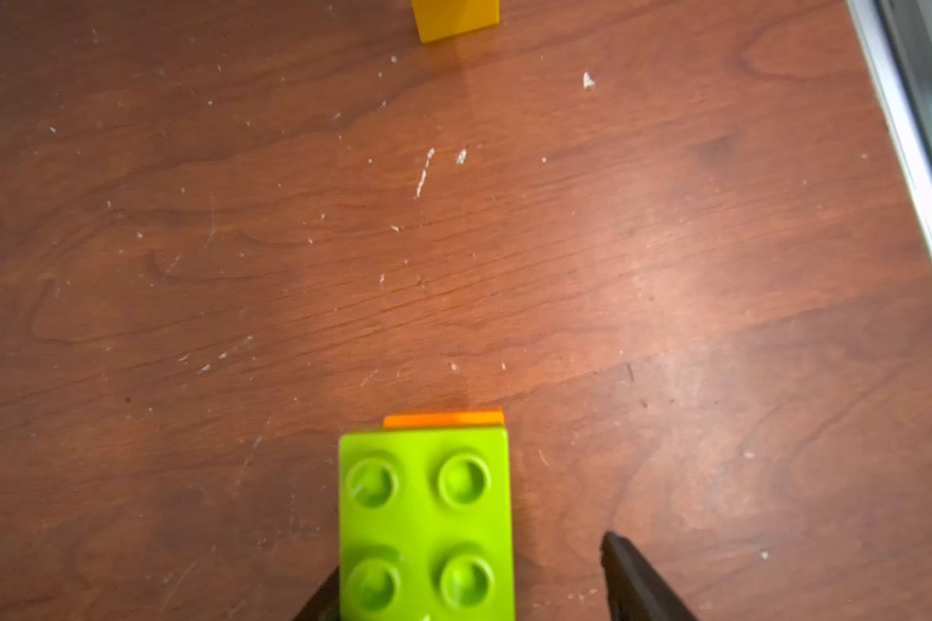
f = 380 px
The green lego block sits 68 mm from the camera.
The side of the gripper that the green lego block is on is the left.
